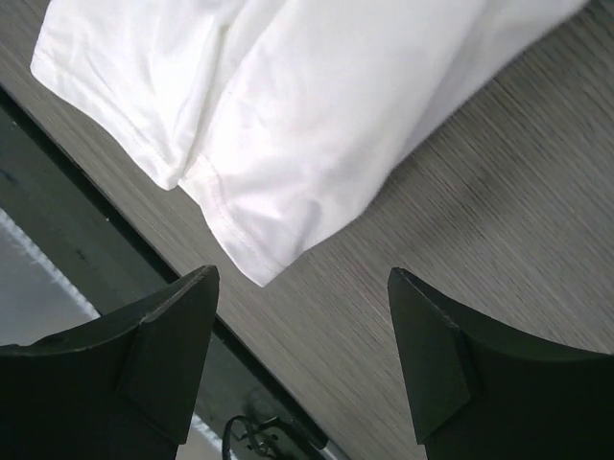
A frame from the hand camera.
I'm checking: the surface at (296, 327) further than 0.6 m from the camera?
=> no
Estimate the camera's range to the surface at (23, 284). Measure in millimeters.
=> The distance from the camera to the surface at (23, 284) is 404 mm.
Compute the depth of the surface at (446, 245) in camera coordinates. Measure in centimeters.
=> From the viewpoint of this photo, the surface at (446, 245) is 19.9 cm away.
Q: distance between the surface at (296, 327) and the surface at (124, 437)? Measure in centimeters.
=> The direct distance between the surface at (296, 327) and the surface at (124, 437) works out to 19.4 cm.
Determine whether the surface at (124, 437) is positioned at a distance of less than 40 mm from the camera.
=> no
